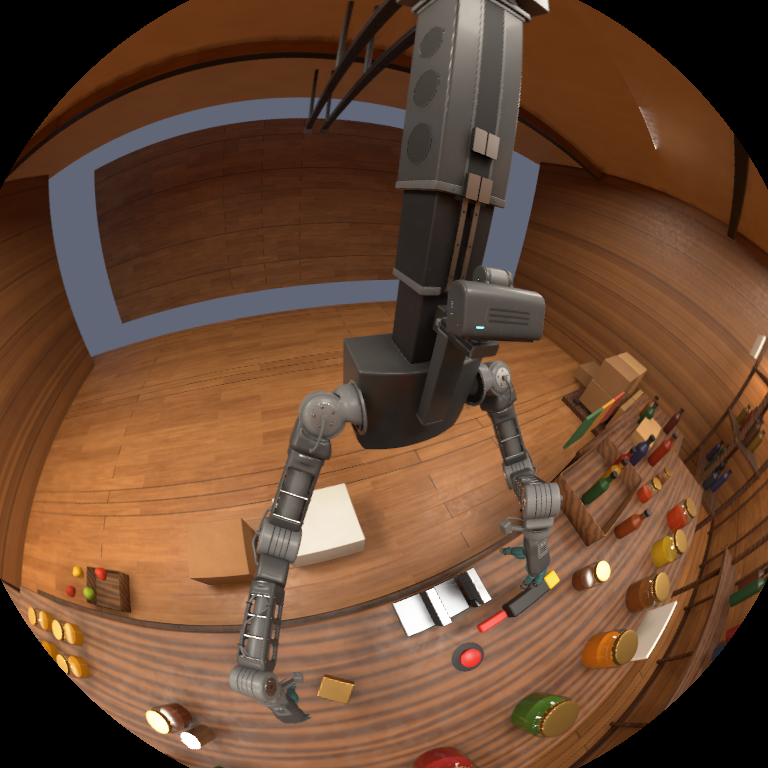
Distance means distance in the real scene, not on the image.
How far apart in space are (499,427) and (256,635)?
82.0 centimetres

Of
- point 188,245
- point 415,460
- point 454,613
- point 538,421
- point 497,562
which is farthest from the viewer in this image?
point 188,245

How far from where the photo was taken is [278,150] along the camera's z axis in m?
2.901

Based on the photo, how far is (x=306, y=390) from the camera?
8.226ft

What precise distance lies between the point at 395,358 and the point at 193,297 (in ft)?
17.543

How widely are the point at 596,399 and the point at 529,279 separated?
9.627 feet

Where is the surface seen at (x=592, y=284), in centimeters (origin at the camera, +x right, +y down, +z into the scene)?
(336.1, -160.4, 301.6)

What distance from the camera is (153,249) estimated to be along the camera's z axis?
2.980 metres

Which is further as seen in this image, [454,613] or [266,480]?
[266,480]

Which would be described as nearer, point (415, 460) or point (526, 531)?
point (526, 531)

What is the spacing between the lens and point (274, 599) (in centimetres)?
36.3

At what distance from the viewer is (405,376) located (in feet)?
1.743

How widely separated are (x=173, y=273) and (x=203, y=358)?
2.568 metres

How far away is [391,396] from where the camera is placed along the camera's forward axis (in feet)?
1.846

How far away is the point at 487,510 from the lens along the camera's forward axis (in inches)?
66.39

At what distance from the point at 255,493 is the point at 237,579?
2.242 ft

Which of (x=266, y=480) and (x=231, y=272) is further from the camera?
(x=231, y=272)

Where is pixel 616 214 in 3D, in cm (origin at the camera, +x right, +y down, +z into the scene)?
(350.0, -255.1, 215.8)

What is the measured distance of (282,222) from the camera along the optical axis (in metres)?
3.845

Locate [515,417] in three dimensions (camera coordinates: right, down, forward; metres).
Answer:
(0.391, 0.100, 0.699)

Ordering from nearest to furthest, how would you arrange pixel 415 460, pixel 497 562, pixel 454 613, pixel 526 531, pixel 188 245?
pixel 526 531 → pixel 454 613 → pixel 497 562 → pixel 415 460 → pixel 188 245

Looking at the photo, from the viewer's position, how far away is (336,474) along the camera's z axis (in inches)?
72.56

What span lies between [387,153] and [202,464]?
5585 mm
